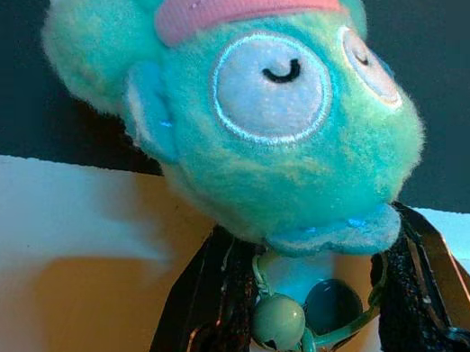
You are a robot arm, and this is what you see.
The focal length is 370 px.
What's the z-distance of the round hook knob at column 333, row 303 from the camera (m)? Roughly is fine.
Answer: That's 0.10 m.
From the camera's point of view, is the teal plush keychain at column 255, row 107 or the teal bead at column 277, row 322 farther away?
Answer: the teal bead
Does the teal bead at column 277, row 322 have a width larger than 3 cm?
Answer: No.
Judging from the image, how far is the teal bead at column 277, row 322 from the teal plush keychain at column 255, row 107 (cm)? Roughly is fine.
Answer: approx 5 cm
